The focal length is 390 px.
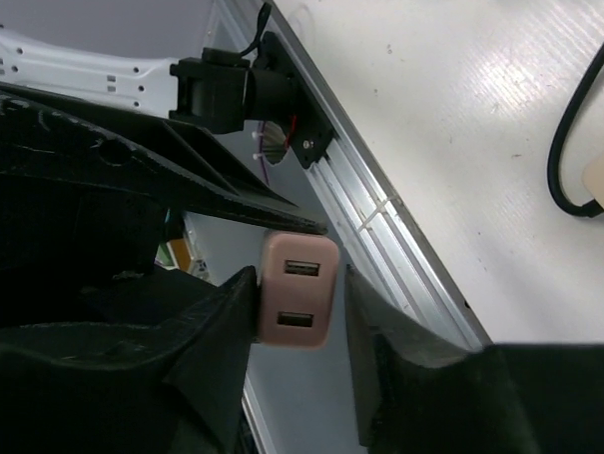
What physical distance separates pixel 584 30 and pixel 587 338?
0.203 metres

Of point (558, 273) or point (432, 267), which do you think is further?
point (432, 267)

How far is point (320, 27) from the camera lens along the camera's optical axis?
45.3 centimetres

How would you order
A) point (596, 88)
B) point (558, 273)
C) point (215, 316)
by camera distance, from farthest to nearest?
point (558, 273) > point (596, 88) > point (215, 316)

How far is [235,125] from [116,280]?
30.0 centimetres

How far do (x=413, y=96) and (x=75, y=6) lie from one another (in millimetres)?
542

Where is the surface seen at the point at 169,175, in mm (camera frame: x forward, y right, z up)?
(133, -44, 17)

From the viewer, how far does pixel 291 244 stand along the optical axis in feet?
0.453

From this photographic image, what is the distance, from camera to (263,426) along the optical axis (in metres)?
0.726

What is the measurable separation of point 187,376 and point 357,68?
40.3 centimetres

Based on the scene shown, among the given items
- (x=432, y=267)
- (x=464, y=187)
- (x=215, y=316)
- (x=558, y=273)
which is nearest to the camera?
(x=215, y=316)

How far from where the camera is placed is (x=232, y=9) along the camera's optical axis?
62.3 cm

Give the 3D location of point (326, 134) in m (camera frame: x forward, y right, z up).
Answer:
(0.451, 0.029, 0.107)

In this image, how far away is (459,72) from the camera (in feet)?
1.035

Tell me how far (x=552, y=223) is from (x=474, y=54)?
14.4 centimetres

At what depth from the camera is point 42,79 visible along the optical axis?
1.306 ft

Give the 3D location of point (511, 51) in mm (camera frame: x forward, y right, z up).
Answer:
(279, 153, 128)

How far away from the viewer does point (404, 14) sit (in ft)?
1.156

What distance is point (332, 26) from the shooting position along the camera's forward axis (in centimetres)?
43.6

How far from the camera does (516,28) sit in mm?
273

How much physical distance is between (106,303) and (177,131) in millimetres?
76

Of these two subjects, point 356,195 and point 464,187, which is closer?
point 464,187

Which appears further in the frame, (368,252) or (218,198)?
(368,252)
